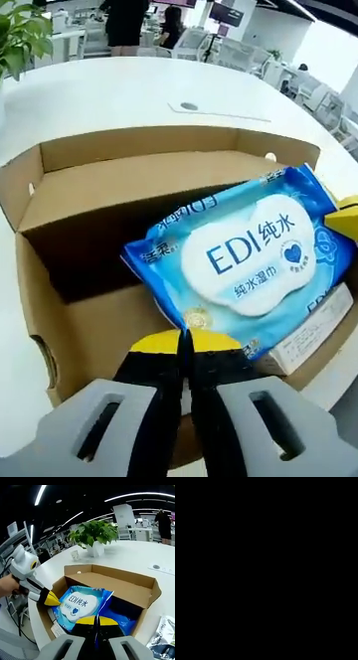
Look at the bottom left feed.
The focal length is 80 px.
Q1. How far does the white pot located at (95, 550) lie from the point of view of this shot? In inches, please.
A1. 23.8

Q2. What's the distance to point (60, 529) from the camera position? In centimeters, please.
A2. 545.8

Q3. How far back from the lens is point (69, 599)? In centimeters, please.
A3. 18.1

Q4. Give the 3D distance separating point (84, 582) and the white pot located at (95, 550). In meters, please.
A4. 0.434

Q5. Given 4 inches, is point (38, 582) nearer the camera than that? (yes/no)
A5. No

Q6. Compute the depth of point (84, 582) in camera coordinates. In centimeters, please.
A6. 22.7

